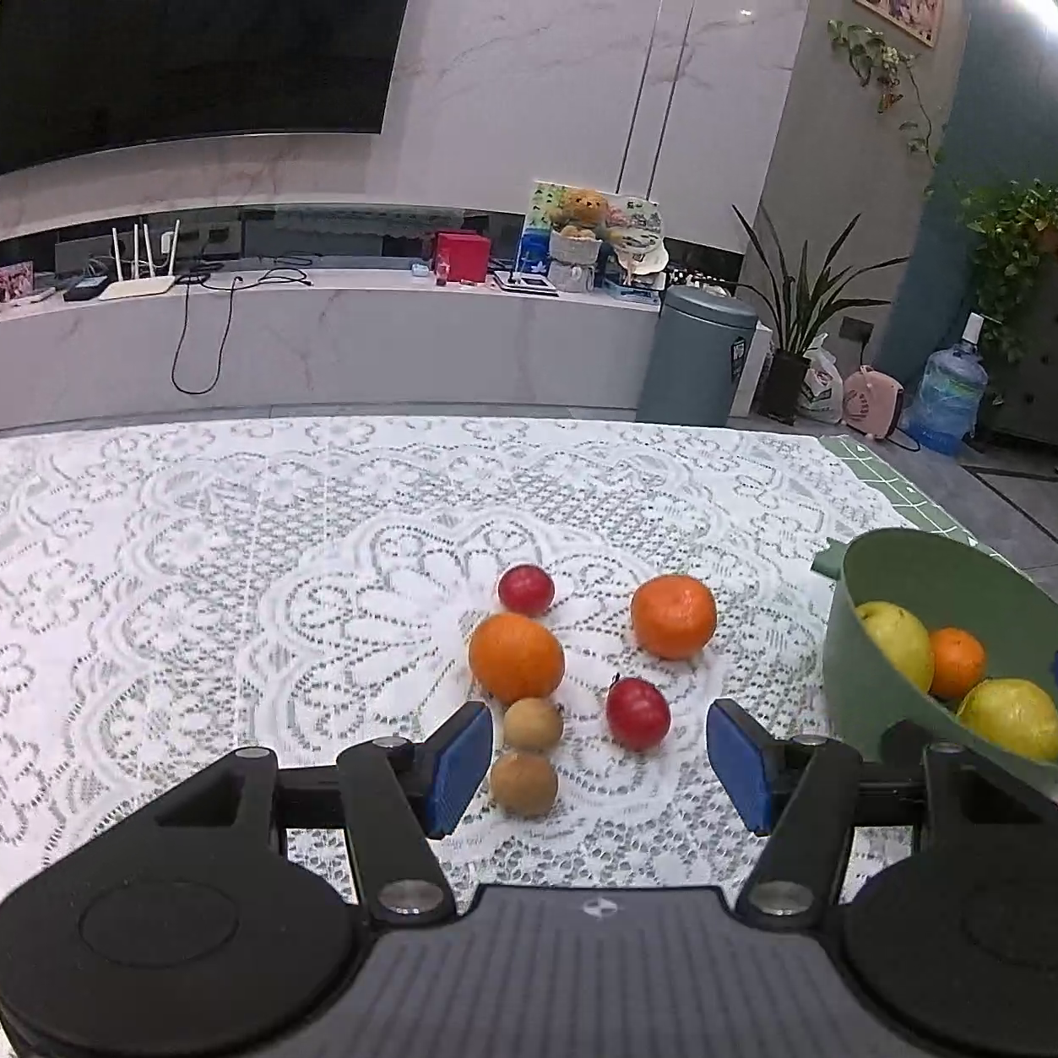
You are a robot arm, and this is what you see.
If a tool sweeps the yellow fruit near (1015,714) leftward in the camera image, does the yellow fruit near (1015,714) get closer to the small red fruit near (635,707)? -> Yes.
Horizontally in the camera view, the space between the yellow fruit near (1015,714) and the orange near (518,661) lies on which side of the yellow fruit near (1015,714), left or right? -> Left.
